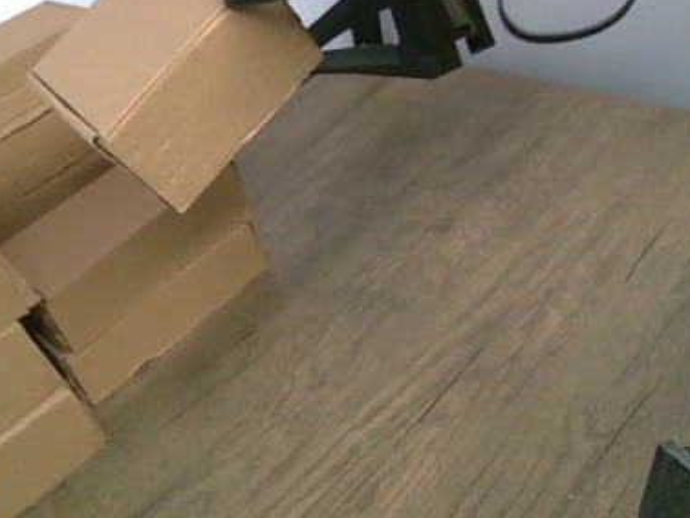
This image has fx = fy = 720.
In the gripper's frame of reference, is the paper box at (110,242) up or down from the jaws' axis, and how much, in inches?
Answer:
5.9 in down
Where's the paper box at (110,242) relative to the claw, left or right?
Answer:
Left
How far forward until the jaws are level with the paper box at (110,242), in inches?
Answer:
Approximately 15.2 in
